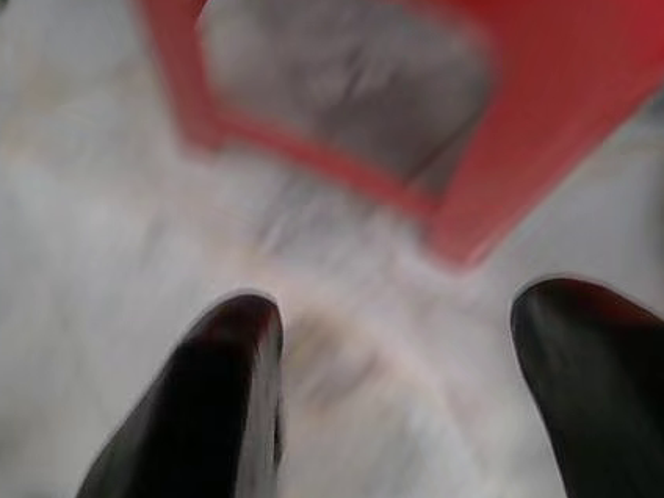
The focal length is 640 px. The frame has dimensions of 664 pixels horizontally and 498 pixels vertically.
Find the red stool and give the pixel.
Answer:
(429, 47)

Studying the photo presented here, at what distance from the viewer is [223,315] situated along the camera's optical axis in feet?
0.28

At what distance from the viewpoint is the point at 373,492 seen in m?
0.62

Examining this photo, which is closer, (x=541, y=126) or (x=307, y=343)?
(x=541, y=126)

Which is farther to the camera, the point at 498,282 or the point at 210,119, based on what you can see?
the point at 498,282

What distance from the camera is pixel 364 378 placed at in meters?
0.64

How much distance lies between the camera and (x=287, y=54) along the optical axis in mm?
667

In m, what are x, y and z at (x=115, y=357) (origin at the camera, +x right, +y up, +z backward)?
(-0.222, -0.112, -0.636)

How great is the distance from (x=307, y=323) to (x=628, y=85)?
43.4cm

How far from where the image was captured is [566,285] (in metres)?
0.10

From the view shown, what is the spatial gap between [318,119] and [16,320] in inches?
14.77

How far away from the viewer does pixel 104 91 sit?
26.06 inches

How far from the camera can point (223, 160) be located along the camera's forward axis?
65.6cm

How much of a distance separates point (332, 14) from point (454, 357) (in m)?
0.38

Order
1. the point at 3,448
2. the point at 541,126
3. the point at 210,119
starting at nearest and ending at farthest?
the point at 541,126
the point at 210,119
the point at 3,448

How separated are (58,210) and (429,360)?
0.41 m

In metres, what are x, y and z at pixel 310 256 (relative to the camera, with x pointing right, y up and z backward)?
(-0.021, -0.008, -0.648)

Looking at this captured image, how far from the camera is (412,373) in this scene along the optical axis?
0.64 metres
